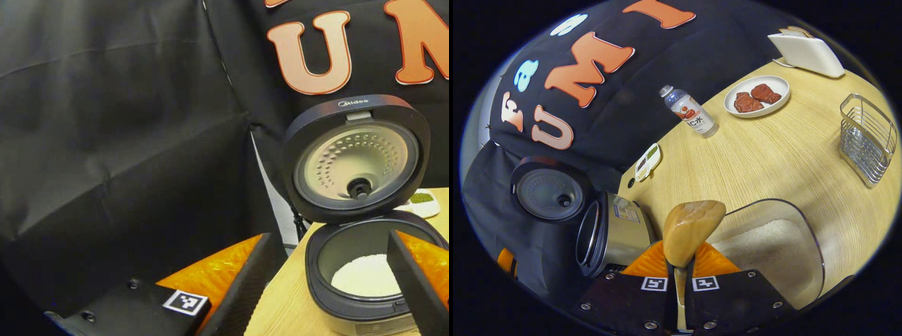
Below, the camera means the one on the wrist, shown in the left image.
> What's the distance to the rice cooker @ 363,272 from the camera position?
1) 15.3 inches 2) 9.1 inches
1
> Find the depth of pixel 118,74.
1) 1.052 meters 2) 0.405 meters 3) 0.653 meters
3
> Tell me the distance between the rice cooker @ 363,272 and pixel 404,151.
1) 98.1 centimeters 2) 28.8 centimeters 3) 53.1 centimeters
2
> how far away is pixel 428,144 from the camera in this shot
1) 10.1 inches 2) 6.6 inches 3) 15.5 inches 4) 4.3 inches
1
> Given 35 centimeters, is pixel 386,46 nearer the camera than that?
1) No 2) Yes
1
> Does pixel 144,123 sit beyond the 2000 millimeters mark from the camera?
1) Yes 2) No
2
